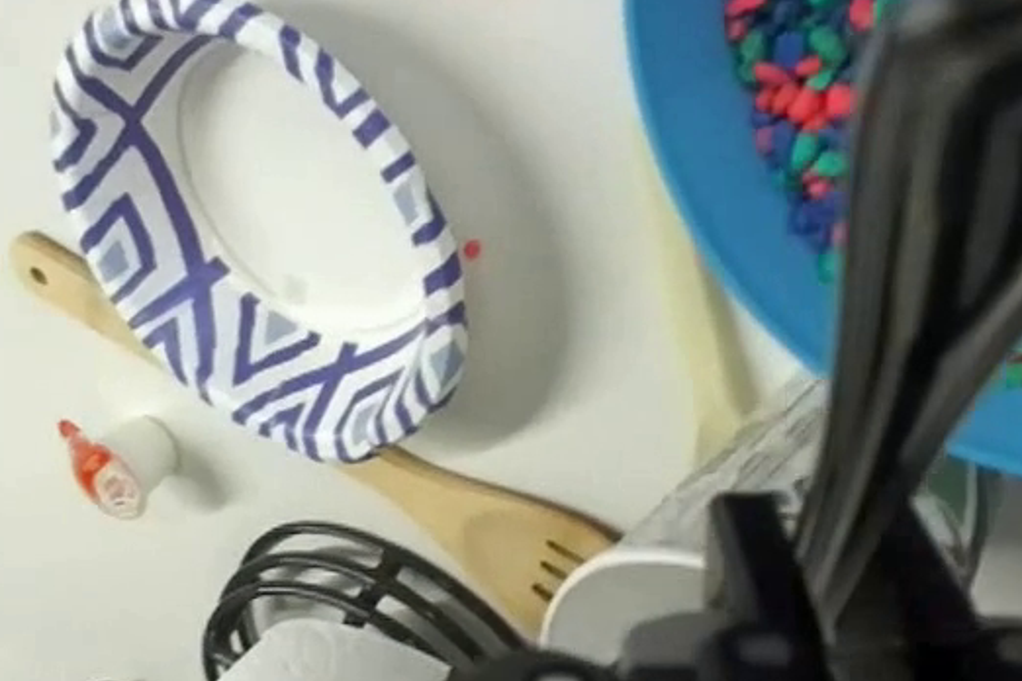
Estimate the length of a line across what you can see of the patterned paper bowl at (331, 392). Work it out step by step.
Physical size ≈ 14.7 cm
Opposite edges: (91, 18), (424, 421)
Size in pixels = sqrt((424 - 91)^2 + (421 - 18)^2) = 523 px
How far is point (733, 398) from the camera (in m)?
0.40
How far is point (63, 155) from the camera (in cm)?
44.4
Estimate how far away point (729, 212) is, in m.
0.30
